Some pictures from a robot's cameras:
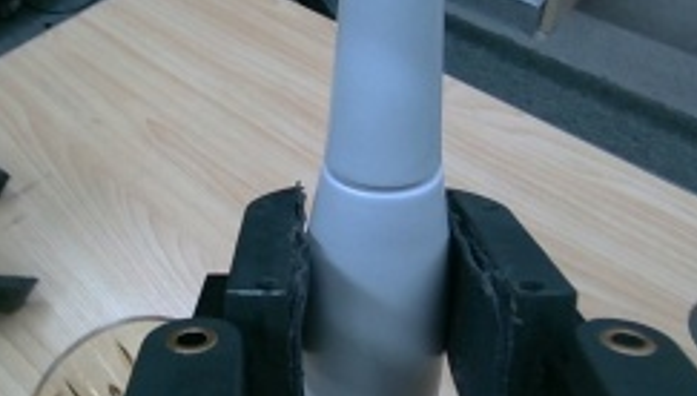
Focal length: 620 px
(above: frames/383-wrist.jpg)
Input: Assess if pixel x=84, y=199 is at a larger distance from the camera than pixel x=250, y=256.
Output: Yes.
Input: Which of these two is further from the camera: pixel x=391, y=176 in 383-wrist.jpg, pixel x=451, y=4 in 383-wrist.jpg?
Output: Pixel x=451, y=4 in 383-wrist.jpg.
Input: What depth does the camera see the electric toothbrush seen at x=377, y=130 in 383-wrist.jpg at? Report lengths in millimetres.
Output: 80 mm.
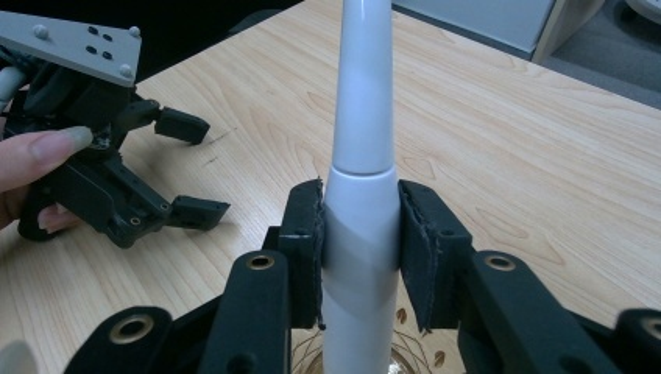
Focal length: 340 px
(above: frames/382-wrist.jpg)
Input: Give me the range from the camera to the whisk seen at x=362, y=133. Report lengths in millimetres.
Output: 78 mm.
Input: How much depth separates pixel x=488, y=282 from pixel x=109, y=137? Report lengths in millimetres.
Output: 149 mm.
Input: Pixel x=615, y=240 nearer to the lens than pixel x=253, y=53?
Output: Yes.
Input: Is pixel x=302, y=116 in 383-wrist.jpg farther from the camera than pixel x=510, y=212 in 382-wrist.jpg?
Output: Yes.
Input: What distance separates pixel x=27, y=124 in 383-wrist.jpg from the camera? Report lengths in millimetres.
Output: 449 mm.
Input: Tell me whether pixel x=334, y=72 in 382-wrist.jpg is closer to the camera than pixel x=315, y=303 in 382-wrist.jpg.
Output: No.
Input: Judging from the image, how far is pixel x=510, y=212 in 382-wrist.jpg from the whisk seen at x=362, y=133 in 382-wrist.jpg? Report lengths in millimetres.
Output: 199 mm.
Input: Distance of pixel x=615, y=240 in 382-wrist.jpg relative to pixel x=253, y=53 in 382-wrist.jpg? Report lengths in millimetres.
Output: 371 mm.
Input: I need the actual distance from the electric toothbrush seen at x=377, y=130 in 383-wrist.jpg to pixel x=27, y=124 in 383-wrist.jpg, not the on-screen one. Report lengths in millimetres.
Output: 444 mm.
